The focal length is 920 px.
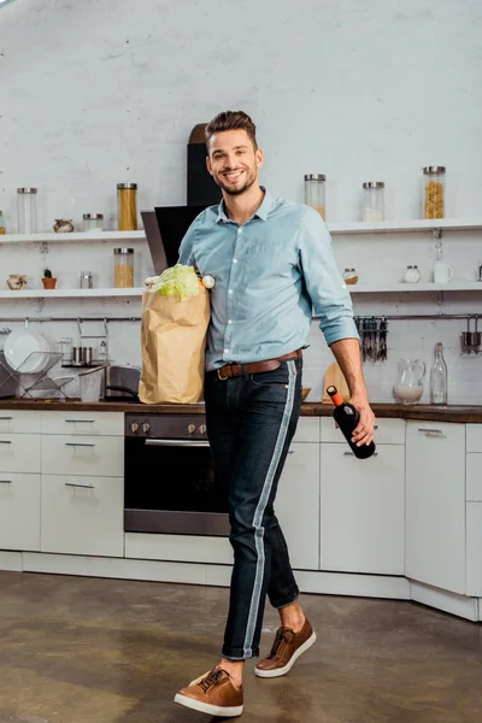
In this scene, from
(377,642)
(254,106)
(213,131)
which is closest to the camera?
(213,131)

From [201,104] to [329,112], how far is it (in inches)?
28.3

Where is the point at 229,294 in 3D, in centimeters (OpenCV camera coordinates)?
(-3, -20, 268)

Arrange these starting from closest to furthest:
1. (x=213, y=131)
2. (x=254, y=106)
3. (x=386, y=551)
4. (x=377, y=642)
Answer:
(x=213, y=131) → (x=377, y=642) → (x=386, y=551) → (x=254, y=106)

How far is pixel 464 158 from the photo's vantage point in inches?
183

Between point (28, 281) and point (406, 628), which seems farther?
point (28, 281)

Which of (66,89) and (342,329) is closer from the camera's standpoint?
(342,329)

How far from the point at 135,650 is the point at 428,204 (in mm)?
2584

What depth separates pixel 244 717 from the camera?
8.54ft

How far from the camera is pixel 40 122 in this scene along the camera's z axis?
5309 millimetres

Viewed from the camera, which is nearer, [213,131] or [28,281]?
[213,131]

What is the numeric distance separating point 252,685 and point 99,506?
1747 mm

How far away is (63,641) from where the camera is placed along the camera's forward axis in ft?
11.0

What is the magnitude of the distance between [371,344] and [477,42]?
162cm

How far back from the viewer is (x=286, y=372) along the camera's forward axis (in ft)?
8.72

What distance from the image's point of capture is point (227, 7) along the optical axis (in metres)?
5.00

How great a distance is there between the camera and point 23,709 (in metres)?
2.68

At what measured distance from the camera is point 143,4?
16.9ft

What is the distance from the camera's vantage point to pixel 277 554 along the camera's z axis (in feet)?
9.37

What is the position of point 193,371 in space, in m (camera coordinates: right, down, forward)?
(-0.14, 0.03, 2.66)

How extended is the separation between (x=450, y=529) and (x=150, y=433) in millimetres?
1465

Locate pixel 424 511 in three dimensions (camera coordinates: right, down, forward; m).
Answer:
(0.78, 0.64, 3.89)

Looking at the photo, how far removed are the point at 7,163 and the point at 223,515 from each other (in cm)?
254
